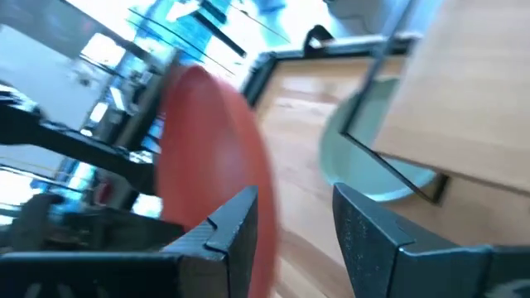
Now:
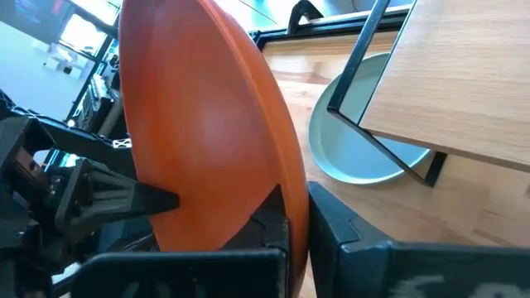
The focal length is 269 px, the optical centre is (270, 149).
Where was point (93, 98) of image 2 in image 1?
[112, 110]
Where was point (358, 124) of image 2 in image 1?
[367, 146]
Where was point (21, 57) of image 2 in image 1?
[44, 69]
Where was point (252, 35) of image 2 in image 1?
[266, 55]
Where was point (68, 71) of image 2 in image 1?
[86, 83]
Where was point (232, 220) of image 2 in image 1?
hidden
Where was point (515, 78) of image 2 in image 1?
[511, 111]
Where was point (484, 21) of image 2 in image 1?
[484, 60]
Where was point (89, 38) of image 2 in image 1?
[106, 51]
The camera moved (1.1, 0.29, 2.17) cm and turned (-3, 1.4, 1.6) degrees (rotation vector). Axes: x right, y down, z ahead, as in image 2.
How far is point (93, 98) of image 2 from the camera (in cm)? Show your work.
In image 1: (112, 110)
Lens distortion: small
Without the rotation = (112, 110) rotated by (3, -1.4, -1.6) degrees = (100, 99)
Shift in x = 100 - 93 = 7 px, too small to triangulate
Depth: about 88.3 cm
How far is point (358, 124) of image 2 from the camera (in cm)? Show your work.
In image 1: (367, 146)
Lens distortion: small
Without the rotation = (367, 146) rotated by (3, -1.4, -1.6) degrees = (360, 129)
Shift in y = 129 - 124 = 5 px, too small to triangulate
Depth: about 20.4 cm
